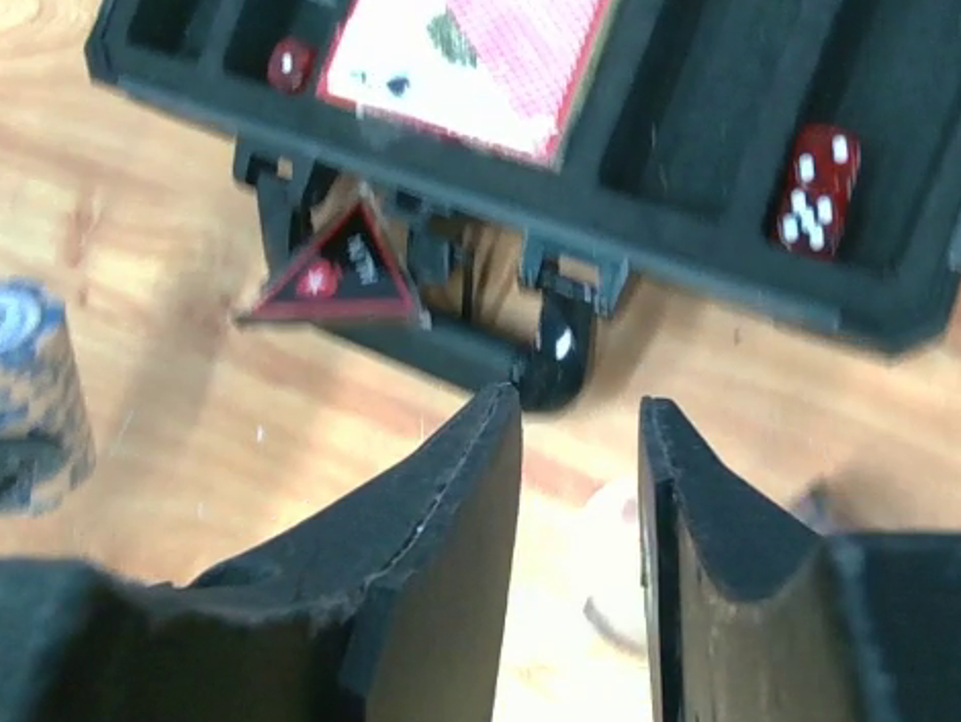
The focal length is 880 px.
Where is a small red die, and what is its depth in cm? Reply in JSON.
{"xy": [827, 148], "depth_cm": 25.2}
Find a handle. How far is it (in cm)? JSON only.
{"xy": [448, 348], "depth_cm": 30.3}
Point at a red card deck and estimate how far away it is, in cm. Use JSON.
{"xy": [465, 46], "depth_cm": 27.7}
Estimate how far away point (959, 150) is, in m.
0.238
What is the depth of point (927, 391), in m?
0.278
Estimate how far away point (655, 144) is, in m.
0.285
